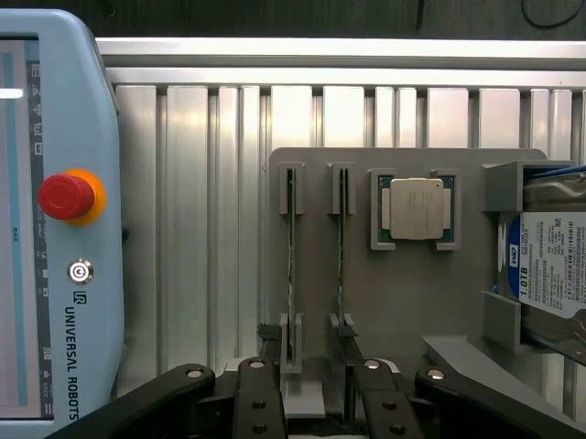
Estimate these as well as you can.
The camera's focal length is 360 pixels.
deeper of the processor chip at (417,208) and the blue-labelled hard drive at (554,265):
The processor chip
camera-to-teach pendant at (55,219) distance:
9.4 inches
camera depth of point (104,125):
9.3 inches
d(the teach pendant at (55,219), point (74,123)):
2.6 inches
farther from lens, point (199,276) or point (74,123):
Point (199,276)
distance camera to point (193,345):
11.0 inches
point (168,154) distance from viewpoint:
10.9 inches
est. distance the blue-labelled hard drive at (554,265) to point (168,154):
10.6 inches
